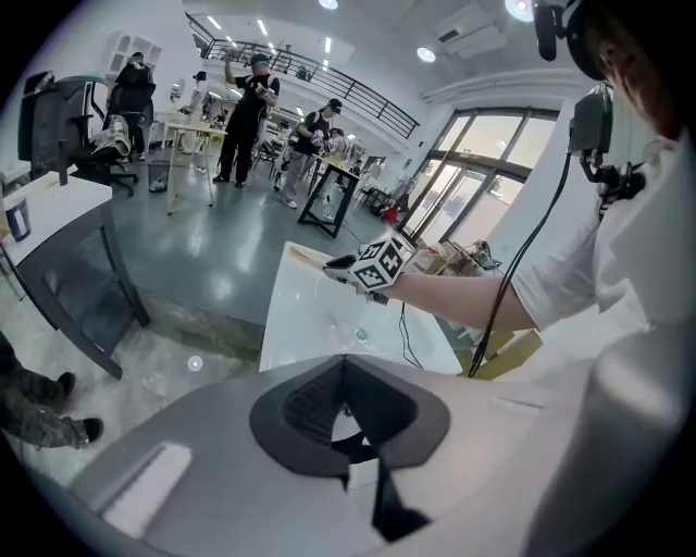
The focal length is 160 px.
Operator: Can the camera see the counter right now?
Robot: Yes.
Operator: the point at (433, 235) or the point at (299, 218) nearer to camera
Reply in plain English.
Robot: That's the point at (299, 218).
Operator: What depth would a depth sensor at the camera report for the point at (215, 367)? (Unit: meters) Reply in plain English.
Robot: Estimated at 0.67 meters.
